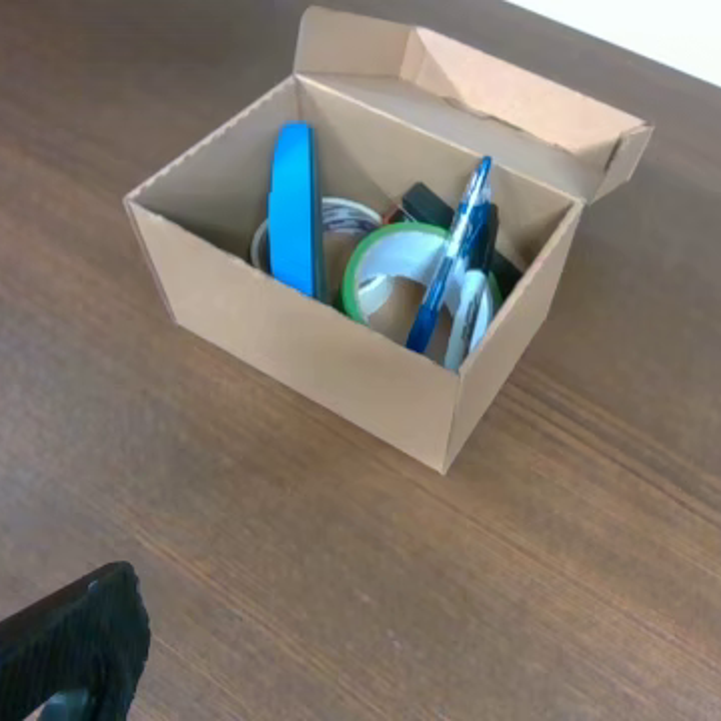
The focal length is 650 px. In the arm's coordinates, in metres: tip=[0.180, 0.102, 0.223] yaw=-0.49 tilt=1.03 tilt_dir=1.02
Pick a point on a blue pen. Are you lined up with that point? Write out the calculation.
Blue pen: at (469, 219)
Going straight down, the gripper lands: below the image
Offset right in the image ≈ 0.019 m
Offset up in the image ≈ 0.241 m
Image right, in the arm's axes = (cos(yaw), sin(yaw)) = (cos(-0.49), sin(-0.49)) = (0.882, -0.471)
Image up, in the arm's axes = (-sin(yaw), cos(yaw)) = (0.471, 0.882)
Move = offset right * image right + offset up * image up = 0.019 * (0.882, -0.471) + 0.241 * (0.471, 0.882) = (0.130, 0.204) m
Target = tip + move = (0.180, 0.102) + (0.130, 0.204) = (0.310, 0.306) m
Length of the move = sqrt(0.130^2 + 0.204^2) = 0.242 m
Lined up (within 0.02 m)? 0.242 >= 0.02, so no
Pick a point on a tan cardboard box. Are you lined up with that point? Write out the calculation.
Tan cardboard box: at (371, 107)
Going straight down, the gripper lands: below the image
Offset right in the image ≈ -0.040 m
Offset up in the image ≈ 0.305 m
Image right, in the arm's axes = (cos(yaw), sin(yaw)) = (cos(-0.49), sin(-0.49)) = (0.882, -0.471)
Image up, in the arm's axes = (-sin(yaw), cos(yaw)) = (0.471, 0.882)
Move = offset right * image right + offset up * image up = -0.040 * (0.882, -0.471) + 0.305 * (0.471, 0.882) = (0.108, 0.288) m
Target = tip + move = (0.180, 0.102) + (0.108, 0.288) = (0.288, 0.390) m
Length of the move = sqrt(0.108^2 + 0.288^2) = 0.308 m
Lined up (within 0.02 m)? 0.308 >= 0.02, so no
